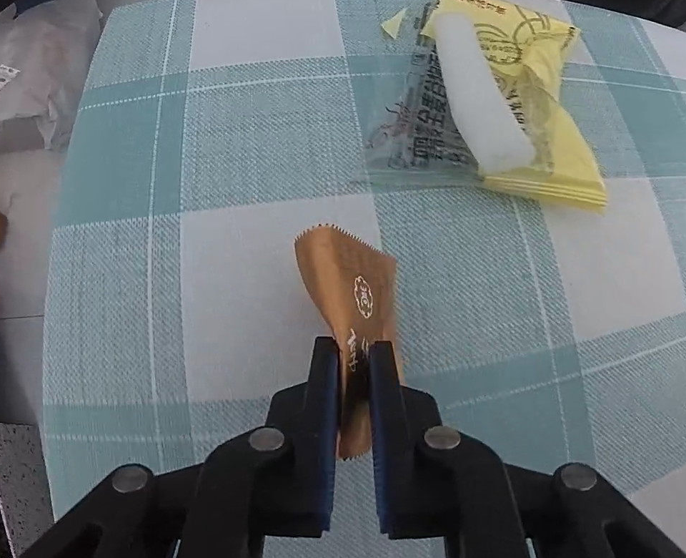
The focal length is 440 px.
proximity winner the spot at pixel (x=81, y=489) vs the spot at pixel (x=45, y=206): the spot at pixel (x=81, y=489)
the spot at pixel (x=89, y=343) distance from lens: 14.2 cm
extra depth of the spot at pixel (x=204, y=66) over the spot at pixel (x=240, y=325): 3.0 cm
depth reading for the spot at pixel (x=622, y=302): 16.2 cm
